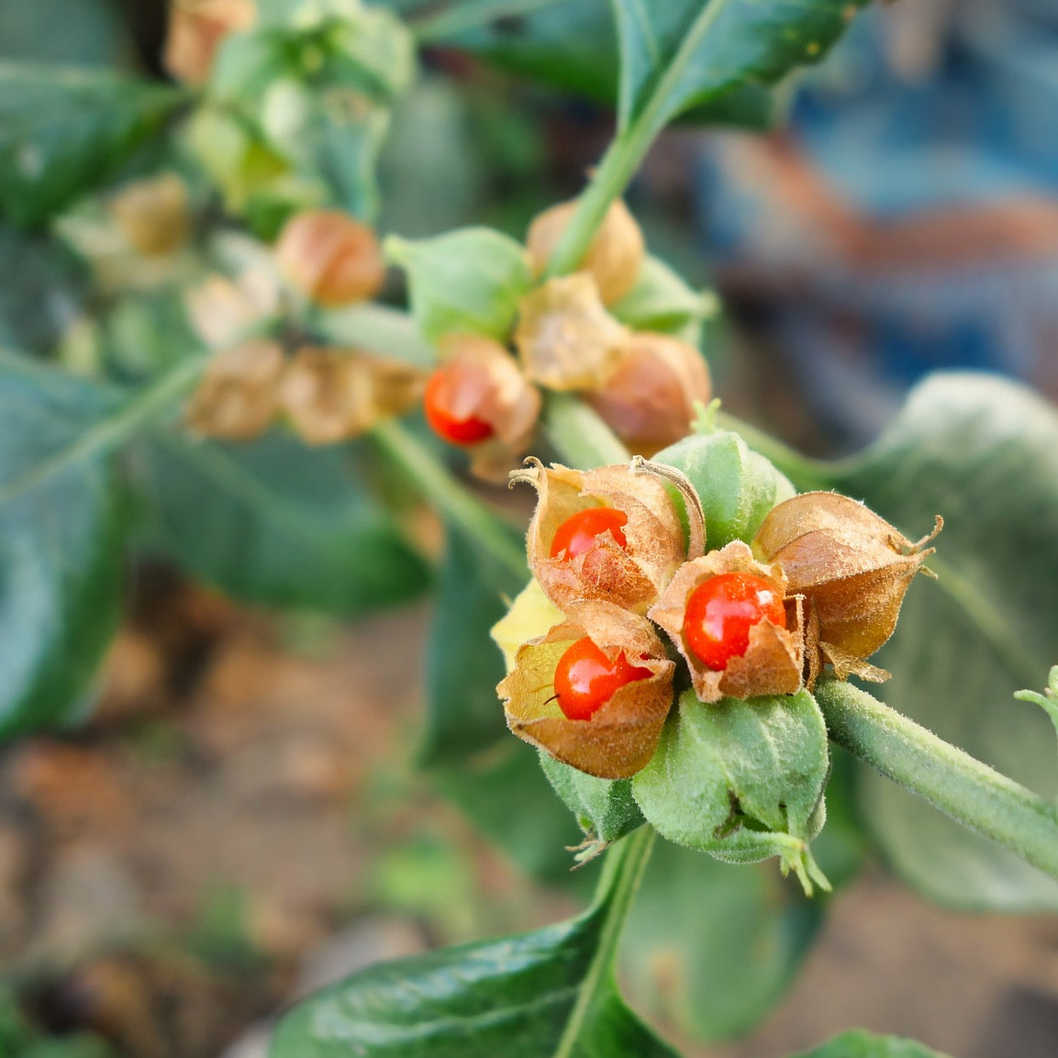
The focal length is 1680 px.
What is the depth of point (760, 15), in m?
0.125
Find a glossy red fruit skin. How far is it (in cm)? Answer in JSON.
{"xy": [728, 616], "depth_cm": 9.5}
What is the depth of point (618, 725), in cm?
9.6
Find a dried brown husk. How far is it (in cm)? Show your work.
Location: (844, 573)
Edges: (804, 495), (886, 678)
Apparent size = √((886 − 804)² + (678 − 495)²) = 201 px
True size ≈ 1.2 cm
Distance from the camera = focal length × true size / apparent size = 1680 × 1.2 / 201 = 10.0 cm
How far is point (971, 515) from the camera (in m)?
0.147
